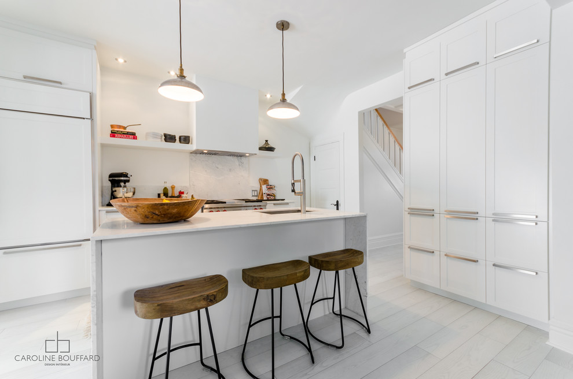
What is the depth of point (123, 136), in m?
3.21
